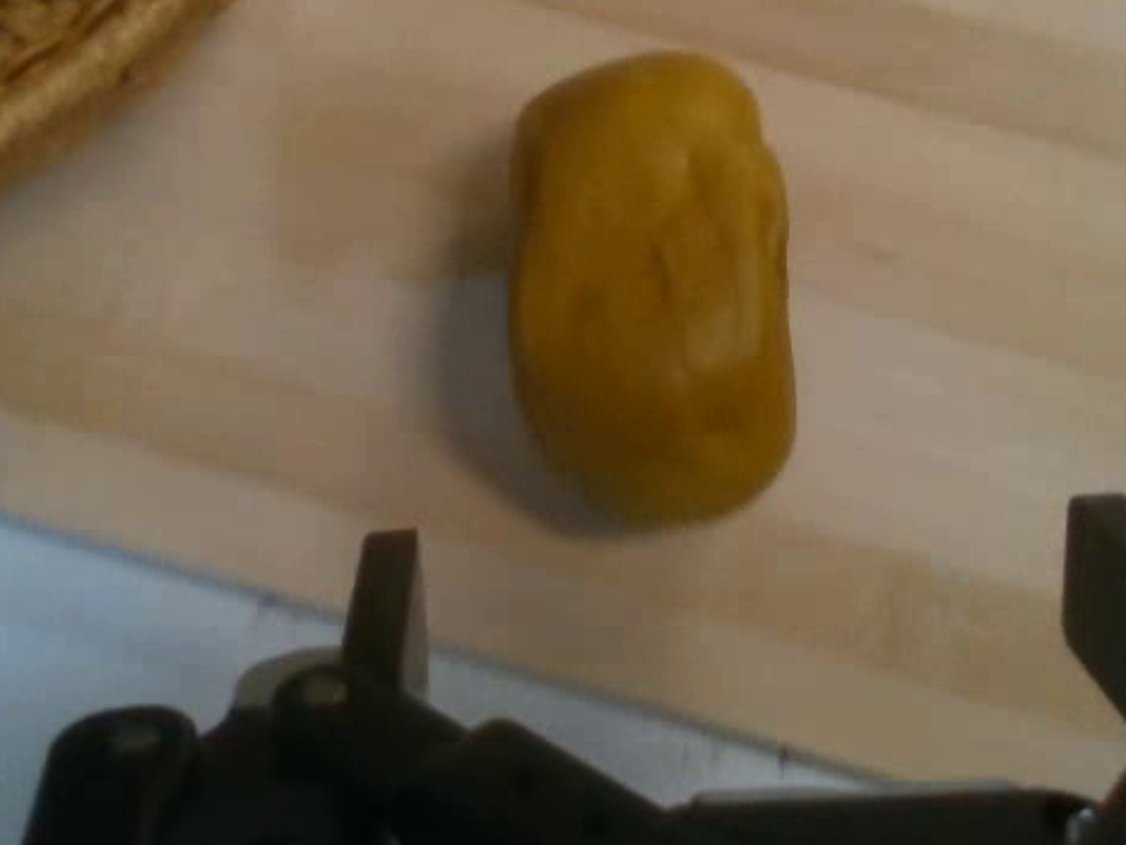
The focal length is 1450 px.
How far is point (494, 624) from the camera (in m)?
0.281
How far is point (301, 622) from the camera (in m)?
0.280
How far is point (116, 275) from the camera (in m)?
0.294
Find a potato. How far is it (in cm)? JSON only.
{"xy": [653, 290], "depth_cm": 24.7}
